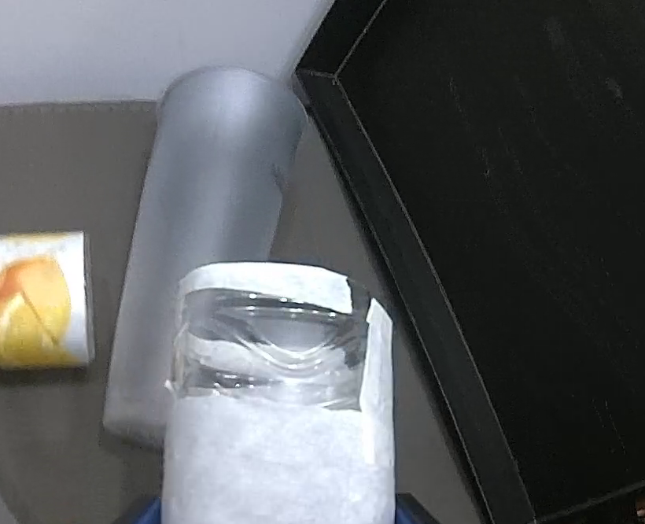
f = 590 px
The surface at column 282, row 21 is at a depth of 40 cm.
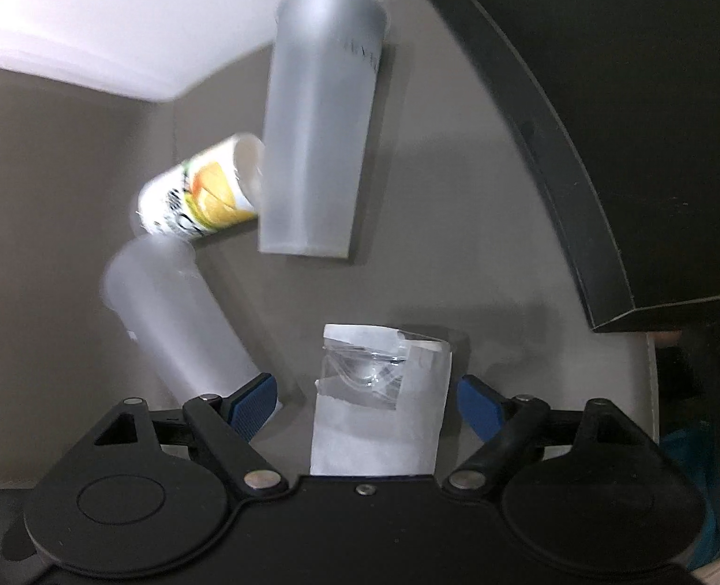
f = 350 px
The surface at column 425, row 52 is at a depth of 23 cm.
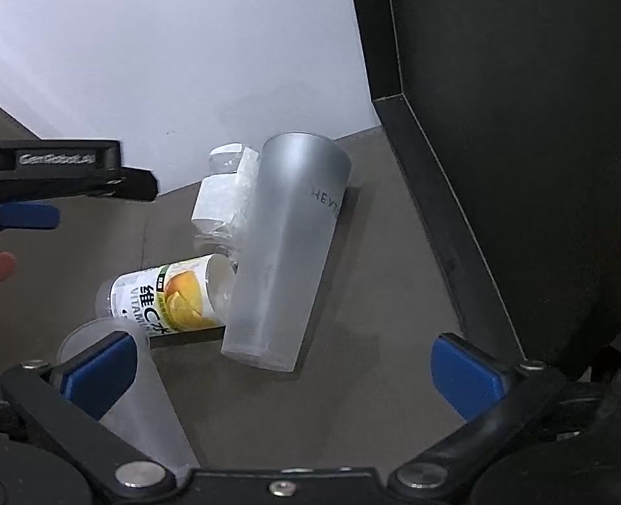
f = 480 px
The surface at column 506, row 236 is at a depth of 30 cm.
